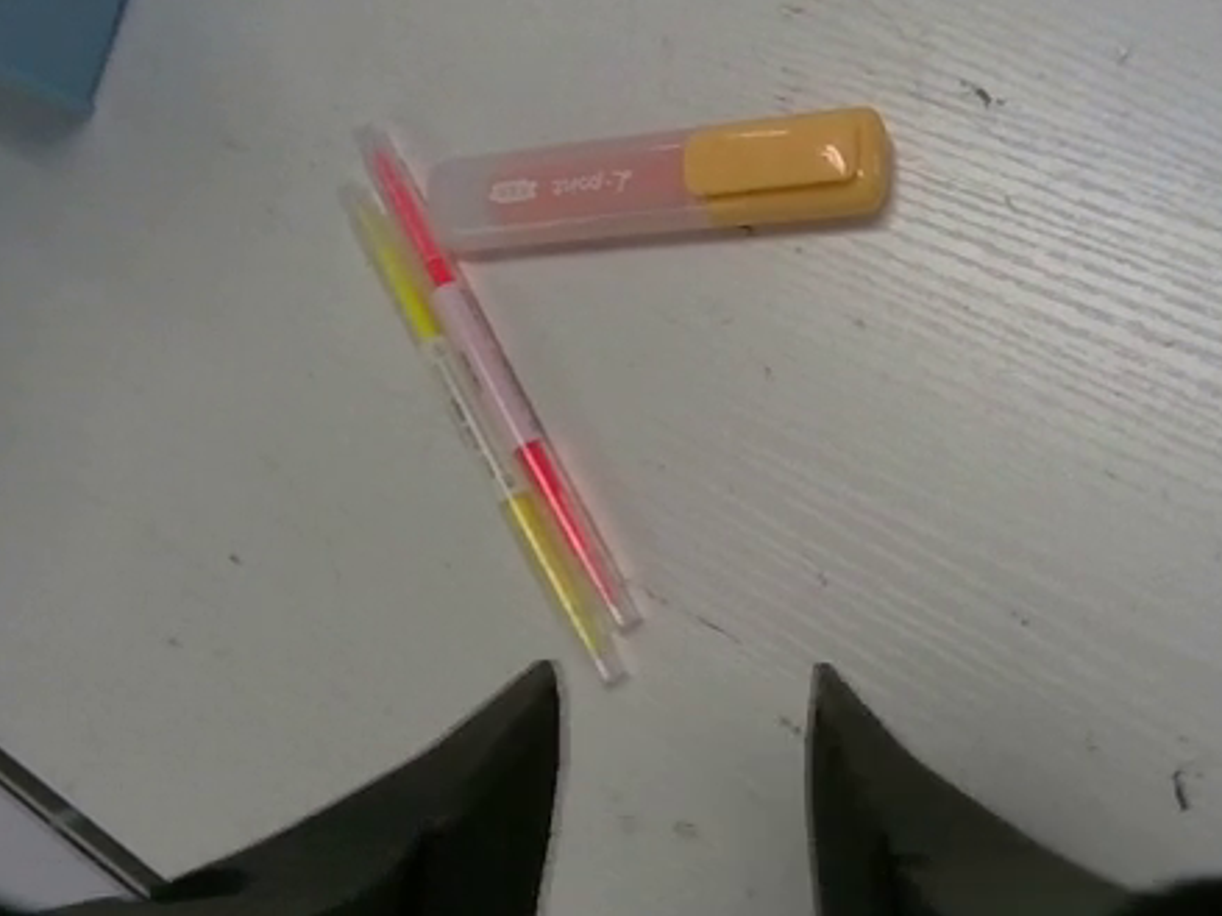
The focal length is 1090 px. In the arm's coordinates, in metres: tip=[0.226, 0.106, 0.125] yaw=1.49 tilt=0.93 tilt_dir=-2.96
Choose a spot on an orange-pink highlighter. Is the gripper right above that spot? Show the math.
Orange-pink highlighter: at (661, 182)
Where the gripper would land: (866, 635)
Gap right in the picture ≈ -0.046 m
Gap up in the picture ≈ 0.107 m
Picture right, in the arm's axes = (cos(yaw), sin(yaw)) = (cos(1.49), sin(1.49)) = (0.081, 0.997)
Picture up, in the arm's axes = (-sin(yaw), cos(yaw)) = (-0.997, 0.081)
Move = gap right · picture right + gap up · picture up = -0.046 · (0.081, 0.997) + 0.107 · (-0.997, 0.081) = (-0.110, -0.037) m
Target = tip + move = (0.226, 0.106) + (-0.110, -0.037) = (0.116, 0.069) m
Length of the move = √((-0.110)² + (-0.037)²) = 0.116 m
Lined up (within 0.02 m)? 0.116 ≥ 0.02, so no
